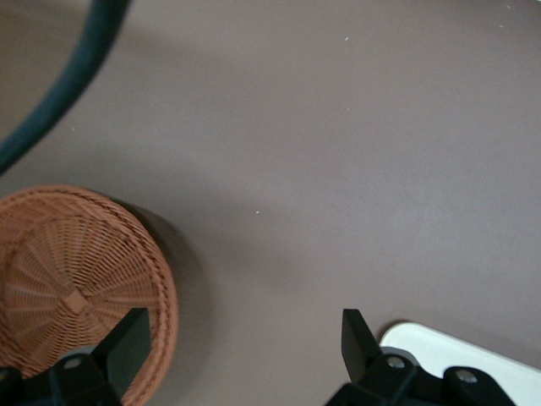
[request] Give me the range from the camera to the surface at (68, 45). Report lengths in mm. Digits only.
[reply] 428
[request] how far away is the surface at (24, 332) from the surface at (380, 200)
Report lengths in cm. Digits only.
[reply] 48.9
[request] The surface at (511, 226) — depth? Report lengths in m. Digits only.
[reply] 0.382
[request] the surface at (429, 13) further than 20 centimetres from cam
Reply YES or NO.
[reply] YES
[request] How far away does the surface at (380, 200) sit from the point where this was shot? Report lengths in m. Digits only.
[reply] 0.396
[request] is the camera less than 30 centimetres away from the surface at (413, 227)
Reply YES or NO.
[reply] NO
